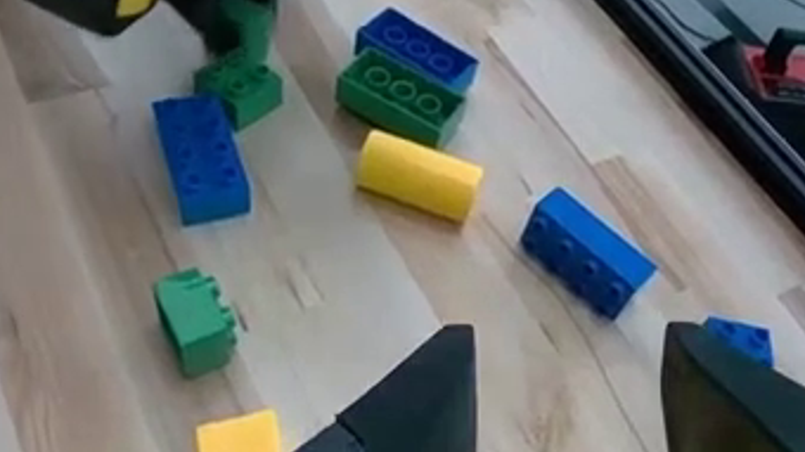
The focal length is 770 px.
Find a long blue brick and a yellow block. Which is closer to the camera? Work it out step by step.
Long blue brick: pixel (394, 34), depth ≈ 44.3 cm
Yellow block: pixel (410, 173), depth ≈ 38.3 cm
Compare the depths: 38.3 < 44.3
Closer to the camera: yellow block
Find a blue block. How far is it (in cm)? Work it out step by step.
Location: (571, 240)
Opposite edges: (533, 209), (634, 295)
Size in the image = √((634 - 533)² + (295 - 209)²) = 133 px
True size ≈ 6.4 cm
Depth = focal length × true size / size in the image = 770 × 6.4 / 133 = 37.1 cm
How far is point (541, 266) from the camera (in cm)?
39.7
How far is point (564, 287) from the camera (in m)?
0.393
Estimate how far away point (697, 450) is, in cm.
8.8
